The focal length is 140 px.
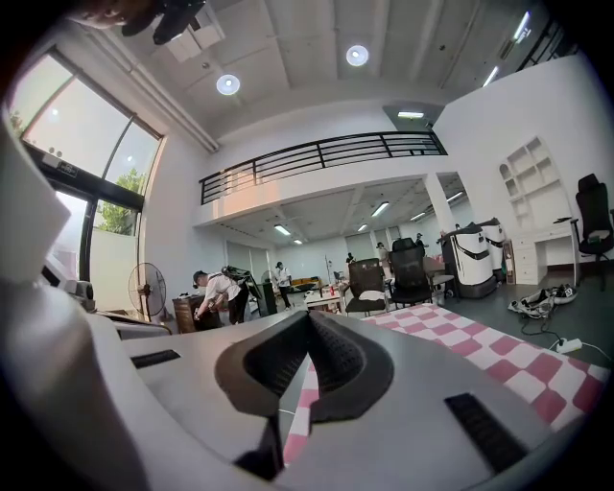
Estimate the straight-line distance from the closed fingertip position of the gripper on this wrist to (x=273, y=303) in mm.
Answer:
4304

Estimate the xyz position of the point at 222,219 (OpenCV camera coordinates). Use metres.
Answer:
(-1.862, -0.466, 2.845)

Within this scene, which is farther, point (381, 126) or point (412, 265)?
point (381, 126)

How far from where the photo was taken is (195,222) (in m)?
2.86

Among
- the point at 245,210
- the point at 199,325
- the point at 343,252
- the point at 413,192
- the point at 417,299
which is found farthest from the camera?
the point at 343,252

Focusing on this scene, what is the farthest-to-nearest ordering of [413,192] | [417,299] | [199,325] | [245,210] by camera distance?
[413,192], [245,210], [199,325], [417,299]

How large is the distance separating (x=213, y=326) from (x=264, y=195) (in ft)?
8.43

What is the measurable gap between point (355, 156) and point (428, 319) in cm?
315.4

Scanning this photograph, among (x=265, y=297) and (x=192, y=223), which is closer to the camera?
(x=192, y=223)

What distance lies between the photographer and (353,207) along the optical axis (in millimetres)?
3958

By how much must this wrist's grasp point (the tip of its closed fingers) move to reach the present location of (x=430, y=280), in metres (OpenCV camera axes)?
(1.526, 0.445, 1.380)

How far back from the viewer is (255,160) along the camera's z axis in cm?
299.0

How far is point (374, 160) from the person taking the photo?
2.49m

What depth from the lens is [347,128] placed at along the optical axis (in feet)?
9.51

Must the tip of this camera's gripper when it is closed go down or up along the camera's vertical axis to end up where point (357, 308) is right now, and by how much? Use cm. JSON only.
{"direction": "down", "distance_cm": 76.8}

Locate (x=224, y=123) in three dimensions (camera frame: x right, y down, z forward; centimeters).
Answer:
(-250.9, -348.1, 324.9)

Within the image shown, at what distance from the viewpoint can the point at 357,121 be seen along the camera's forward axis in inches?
114.25

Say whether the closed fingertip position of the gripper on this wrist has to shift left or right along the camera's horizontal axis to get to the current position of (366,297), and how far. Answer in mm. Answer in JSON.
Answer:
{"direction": "right", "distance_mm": 781}

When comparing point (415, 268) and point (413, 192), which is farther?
point (413, 192)

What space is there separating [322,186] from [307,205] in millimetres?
1127

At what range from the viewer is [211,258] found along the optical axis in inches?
128.30

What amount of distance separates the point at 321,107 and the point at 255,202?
3118 millimetres

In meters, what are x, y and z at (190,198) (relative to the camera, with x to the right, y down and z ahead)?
(-2.777, -1.005, 2.798)

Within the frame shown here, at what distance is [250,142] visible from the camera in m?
3.19

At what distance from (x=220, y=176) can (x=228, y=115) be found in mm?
2195

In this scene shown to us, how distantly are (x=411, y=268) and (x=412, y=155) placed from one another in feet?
7.69

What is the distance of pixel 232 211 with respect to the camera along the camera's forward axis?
9.006 feet
